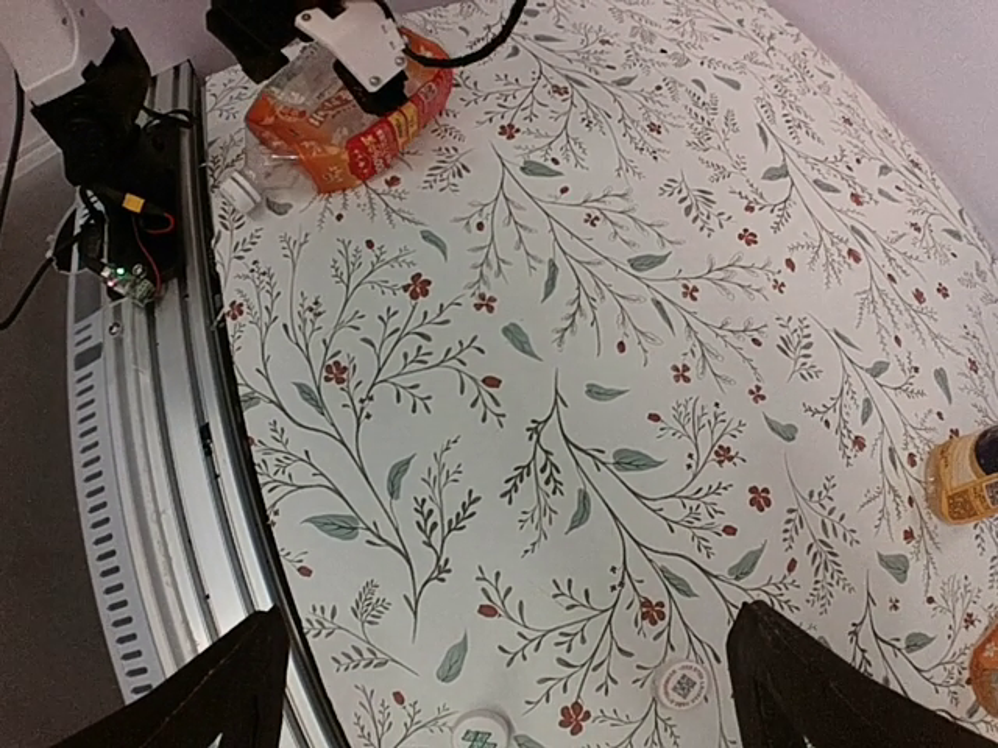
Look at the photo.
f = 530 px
- Always grabbing the rightmost remaining item in view, which of the white cap at x=237, y=187 or the bottle at x=961, y=466 gets picked second? Return JSON.
- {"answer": "the white cap"}
- Is the bottle at x=961, y=466 closest to the right or left edge of the photo? Return JSON.
- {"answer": "right"}
